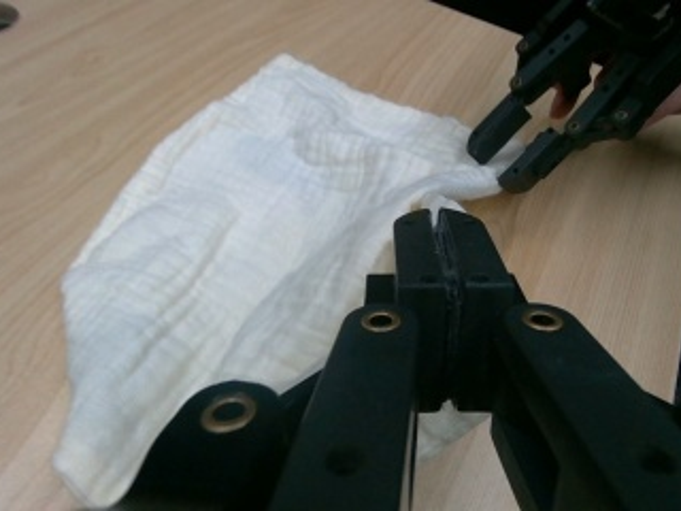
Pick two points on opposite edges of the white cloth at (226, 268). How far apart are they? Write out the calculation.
Real size ≈ 25.9 cm
Opposite edges: (66, 427), (393, 104)
Apparent size = √((393 − 66)² + (427 − 104)²) = 460 px
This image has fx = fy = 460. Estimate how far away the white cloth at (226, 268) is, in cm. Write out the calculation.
Distance = focal length × real size ÷ apparent size = 460 × 25.9 ÷ 460 = 25.9 cm
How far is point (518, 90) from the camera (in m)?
0.267
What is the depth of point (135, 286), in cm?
21.5
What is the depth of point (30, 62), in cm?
31.4
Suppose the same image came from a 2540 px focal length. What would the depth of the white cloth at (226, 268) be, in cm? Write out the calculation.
Distance = focal length × real size ÷ apparent size = 2540 × 25.9 ÷ 460 = 143.0 cm
